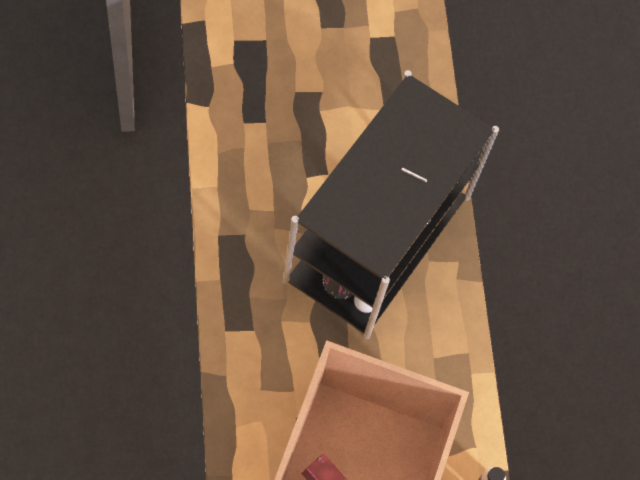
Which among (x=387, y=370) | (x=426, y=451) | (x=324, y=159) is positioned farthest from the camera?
(x=324, y=159)

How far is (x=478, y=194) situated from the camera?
3571mm

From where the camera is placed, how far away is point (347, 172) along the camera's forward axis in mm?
2462

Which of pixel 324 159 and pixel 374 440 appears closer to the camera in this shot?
pixel 374 440

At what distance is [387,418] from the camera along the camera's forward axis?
2605mm

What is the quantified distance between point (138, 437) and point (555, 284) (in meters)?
1.089

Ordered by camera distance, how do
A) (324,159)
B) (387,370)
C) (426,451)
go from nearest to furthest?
(387,370), (426,451), (324,159)

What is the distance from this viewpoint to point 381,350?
2.658 m

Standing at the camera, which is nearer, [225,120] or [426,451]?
[426,451]

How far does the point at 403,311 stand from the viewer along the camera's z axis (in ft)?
8.832

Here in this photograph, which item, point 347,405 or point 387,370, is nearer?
point 387,370

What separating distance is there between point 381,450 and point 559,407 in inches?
36.02

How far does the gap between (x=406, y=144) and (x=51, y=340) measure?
122.7cm

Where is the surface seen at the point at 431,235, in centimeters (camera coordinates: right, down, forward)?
(21.8, -0.9, 274.7)

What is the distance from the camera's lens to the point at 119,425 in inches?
128.81

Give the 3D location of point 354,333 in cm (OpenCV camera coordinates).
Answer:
(6.5, 17.7, 266.7)

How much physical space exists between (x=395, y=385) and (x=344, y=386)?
0.451 ft

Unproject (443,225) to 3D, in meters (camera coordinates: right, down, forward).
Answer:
(0.242, -0.028, 2.758)

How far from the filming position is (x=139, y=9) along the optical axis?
3.701 m

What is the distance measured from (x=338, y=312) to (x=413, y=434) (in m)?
0.271

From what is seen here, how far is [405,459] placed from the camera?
2.578 meters

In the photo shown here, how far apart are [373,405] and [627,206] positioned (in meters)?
1.257

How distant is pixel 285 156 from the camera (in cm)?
279.8
